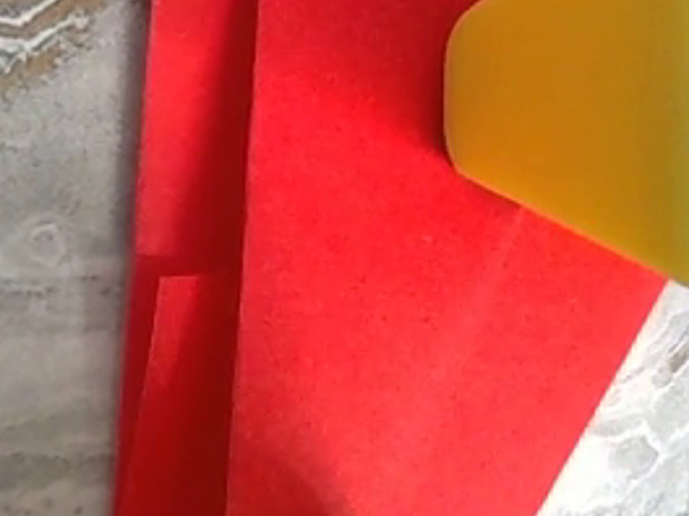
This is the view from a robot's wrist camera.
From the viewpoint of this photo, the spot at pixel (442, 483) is 4.8 inches away.
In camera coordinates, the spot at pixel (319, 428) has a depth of 4.2 inches.
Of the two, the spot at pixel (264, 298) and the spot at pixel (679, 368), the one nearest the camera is the spot at pixel (264, 298).
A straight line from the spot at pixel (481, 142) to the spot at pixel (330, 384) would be 1.2 inches long.
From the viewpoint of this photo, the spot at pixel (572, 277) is 5.3 inches away.
